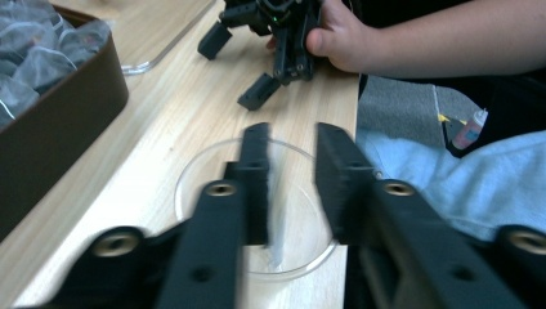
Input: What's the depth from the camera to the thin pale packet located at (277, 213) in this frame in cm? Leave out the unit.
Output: 21.8
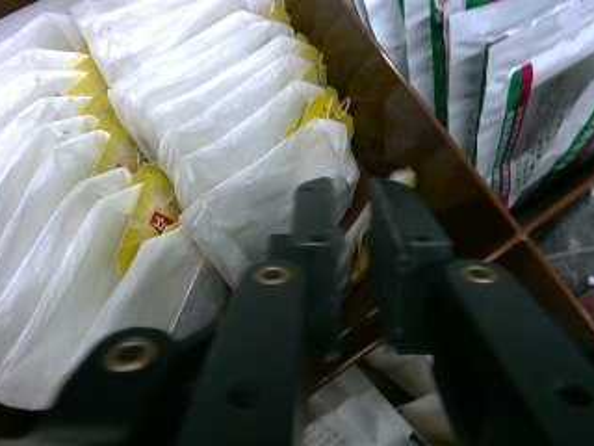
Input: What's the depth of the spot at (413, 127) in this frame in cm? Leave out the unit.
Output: 11.0
